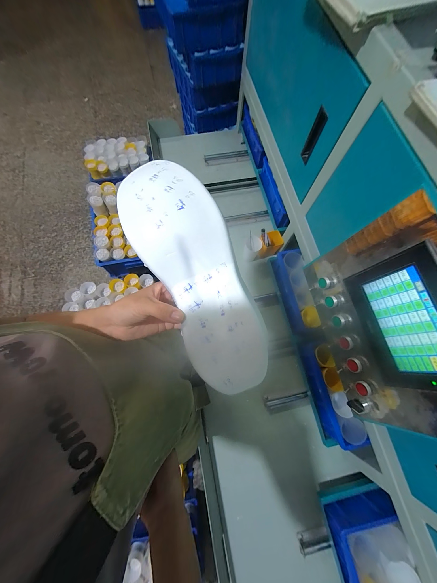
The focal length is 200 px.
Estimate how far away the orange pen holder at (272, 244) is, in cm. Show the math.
Edge pixels: (271, 230), (270, 256)
Actual size ≈ 10.2 cm
Size in the image = √((271 − 270)² + (256 − 230)²) = 26 px
Depth = focal length × actual size ÷ size in the image = 200 × 10.2 ÷ 26 = 78.5 cm
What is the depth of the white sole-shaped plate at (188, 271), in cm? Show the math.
Edge pixels: (141, 165), (255, 386)
Actual size ≈ 30.7 cm
Size in the image = √((255 − 141)² + (386 − 165)²) = 249 px
Depth = focal length × actual size ÷ size in the image = 200 × 30.7 ÷ 249 = 24.7 cm
